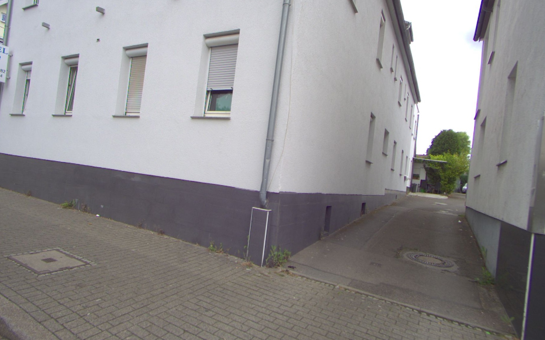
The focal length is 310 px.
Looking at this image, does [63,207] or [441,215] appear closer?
[63,207]

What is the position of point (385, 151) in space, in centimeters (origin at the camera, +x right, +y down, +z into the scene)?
(453, -73, 1271)

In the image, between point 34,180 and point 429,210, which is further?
point 429,210

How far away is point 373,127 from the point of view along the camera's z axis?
1013cm

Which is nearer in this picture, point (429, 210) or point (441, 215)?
point (441, 215)

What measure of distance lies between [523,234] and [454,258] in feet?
9.08

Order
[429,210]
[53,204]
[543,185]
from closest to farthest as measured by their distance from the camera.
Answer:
[543,185] → [53,204] → [429,210]

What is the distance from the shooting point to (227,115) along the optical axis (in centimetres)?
541

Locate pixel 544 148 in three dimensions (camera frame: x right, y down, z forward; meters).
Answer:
(2.67, -0.20, 3.12)

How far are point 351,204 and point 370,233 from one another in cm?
101

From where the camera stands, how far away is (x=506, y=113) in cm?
545

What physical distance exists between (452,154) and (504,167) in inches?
1069

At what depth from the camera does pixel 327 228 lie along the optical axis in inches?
269

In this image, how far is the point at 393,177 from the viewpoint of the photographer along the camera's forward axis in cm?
1471

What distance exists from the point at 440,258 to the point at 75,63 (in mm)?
9127

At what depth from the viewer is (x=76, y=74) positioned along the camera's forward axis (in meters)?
7.19

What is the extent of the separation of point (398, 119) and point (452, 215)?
456 cm

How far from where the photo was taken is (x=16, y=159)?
8.38m

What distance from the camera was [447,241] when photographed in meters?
7.35

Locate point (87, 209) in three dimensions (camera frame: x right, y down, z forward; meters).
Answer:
(-4.01, 0.83, 6.69)

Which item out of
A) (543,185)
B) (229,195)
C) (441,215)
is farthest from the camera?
(441,215)

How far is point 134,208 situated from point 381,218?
23.0 ft

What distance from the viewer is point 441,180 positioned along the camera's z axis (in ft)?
80.7
